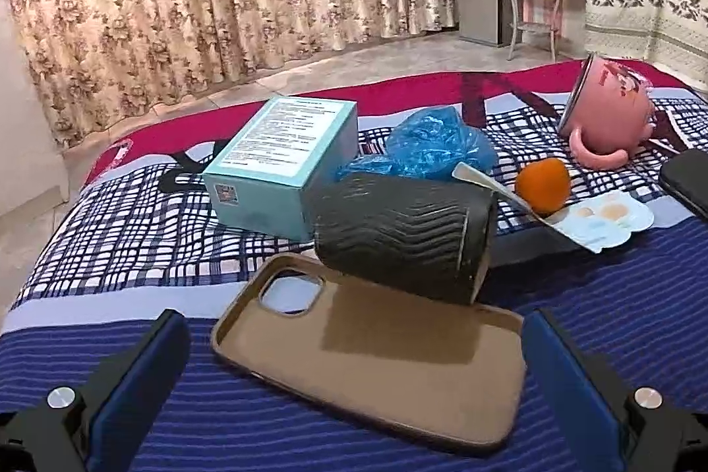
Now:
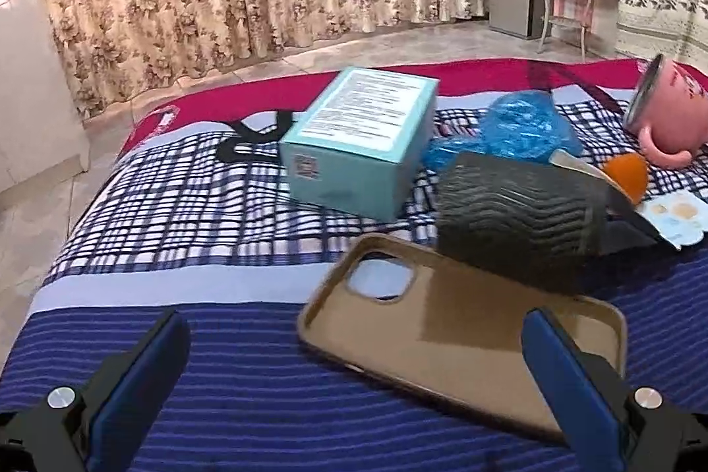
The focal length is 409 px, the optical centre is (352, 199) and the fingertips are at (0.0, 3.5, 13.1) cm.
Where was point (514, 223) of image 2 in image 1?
[387, 239]
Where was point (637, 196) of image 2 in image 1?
[556, 201]
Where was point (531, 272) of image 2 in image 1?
[413, 284]
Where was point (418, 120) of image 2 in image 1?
[328, 144]
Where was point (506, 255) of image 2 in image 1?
[386, 269]
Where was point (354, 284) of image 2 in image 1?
[267, 300]
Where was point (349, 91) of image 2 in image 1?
[269, 120]
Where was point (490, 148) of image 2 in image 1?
[395, 166]
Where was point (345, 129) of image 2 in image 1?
[259, 158]
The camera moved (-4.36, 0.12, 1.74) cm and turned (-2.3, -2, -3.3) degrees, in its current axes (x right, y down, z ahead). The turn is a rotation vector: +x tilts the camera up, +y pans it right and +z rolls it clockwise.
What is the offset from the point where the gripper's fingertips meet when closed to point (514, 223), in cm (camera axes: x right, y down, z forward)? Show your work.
Match in image 1: (387, 239)
Lens distortion: small
With the camera's turn undone = (387, 239) rotated by (2.3, 2, 3.3) degrees = (399, 225)
Parallax in x = 399 - 514 = -115 px
Pixels from centre = 399 - 352 = 47 px
Depth = (focal length * move right - pixels from centre * move ahead) / parallax = (409 * (-4.36) - 47 * 1.74) / (-115) = (-1783.24 - 81.78) / (-115) = -1865.02 / (-115) = 16.2 cm
Right of the camera ~ 6.8 cm
Down from the camera ~ 1.0 cm
From the fingertips = (right, down, depth) - fingertips = (6.8, 1.0, 16.2) - (0.0, 3.5, 13.1) = (6.8, -2.5, 3.1) cm
Would closing now pinch that exact spot? no
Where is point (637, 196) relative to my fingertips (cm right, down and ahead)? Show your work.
Match in image 1: (556, 201)
Lens distortion: too large to triangulate
Estimated depth ~ 21.6 cm
Right of the camera ~ 18.3 cm
Down from the camera ~ -0.2 cm
From the fingertips = (right, down, depth) - fingertips = (18.3, -0.2, 21.6) - (0.0, 3.5, 13.1) = (18.3, -3.7, 8.5) cm
Would closing now pinch that exact spot? no
